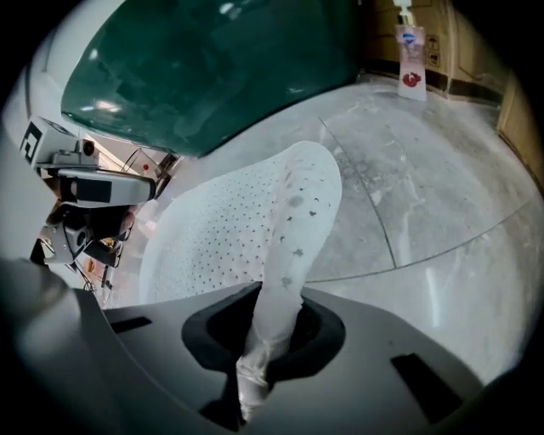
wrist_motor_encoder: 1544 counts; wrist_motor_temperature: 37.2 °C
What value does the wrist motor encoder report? 1544 counts
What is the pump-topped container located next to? The pump-topped container is next to brown cardboard boxes.
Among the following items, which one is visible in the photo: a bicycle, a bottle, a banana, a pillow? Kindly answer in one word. Bottle
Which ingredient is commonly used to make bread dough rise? Yeast
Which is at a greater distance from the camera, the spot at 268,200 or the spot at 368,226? the spot at 268,200
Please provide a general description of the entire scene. The wide-angle view shows a gripper holding a thin white item with a pattern of small dark marks above a glossy grey surface. A large, shiny dark green object is at the top, and a bottle with a pump top stands near brown boxes at the upper right. Various pieces of equipment are visible on the left side.
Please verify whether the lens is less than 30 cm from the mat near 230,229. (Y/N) Y
